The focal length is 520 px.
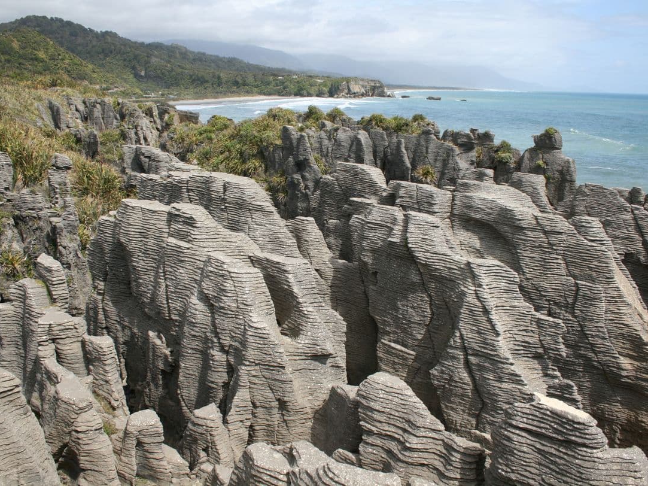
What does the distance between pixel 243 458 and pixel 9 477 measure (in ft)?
12.3

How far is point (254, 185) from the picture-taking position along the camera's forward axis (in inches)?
509

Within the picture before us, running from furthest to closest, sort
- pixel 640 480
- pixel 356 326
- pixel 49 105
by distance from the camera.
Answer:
pixel 49 105, pixel 356 326, pixel 640 480

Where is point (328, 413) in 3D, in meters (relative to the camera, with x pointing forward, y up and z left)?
(10.27, -3.37, -0.09)

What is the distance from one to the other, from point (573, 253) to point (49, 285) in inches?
471

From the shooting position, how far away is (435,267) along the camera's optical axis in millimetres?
10996

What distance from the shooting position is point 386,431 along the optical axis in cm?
863

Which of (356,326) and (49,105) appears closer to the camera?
(356,326)

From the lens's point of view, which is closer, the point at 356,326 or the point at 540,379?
the point at 540,379

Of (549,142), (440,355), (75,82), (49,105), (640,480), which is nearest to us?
(640,480)

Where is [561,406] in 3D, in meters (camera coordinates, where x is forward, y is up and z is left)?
(7.41, -2.33, -3.39)

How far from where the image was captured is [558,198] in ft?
86.0

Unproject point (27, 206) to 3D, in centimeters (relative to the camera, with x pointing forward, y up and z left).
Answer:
(1563, 109, 894)

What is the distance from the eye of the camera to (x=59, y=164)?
18.9 metres

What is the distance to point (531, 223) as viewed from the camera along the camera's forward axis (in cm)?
1164

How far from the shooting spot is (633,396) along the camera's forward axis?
11489 millimetres

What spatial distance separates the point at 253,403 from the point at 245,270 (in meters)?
2.70

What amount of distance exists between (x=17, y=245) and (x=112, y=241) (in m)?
4.65

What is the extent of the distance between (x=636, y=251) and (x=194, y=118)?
5084 centimetres

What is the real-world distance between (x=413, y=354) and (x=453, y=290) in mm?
1894

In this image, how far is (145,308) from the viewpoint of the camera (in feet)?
40.4

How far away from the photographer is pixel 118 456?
1010 cm
